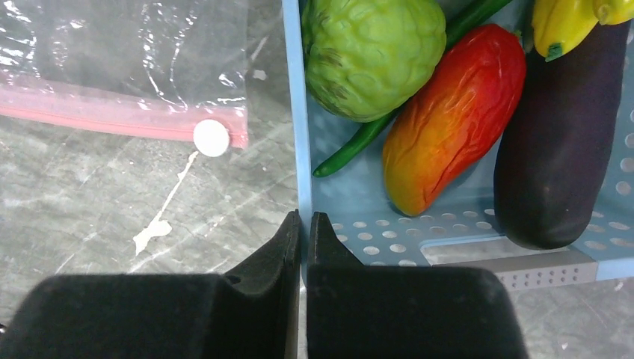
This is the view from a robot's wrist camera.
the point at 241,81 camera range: 8.0 inches
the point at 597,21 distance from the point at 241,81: 7.4 inches
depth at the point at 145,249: 9.0 inches
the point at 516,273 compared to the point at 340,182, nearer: the point at 516,273
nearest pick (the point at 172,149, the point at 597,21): the point at 597,21
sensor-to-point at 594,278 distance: 6.6 inches
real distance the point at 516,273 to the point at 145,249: 9.2 inches
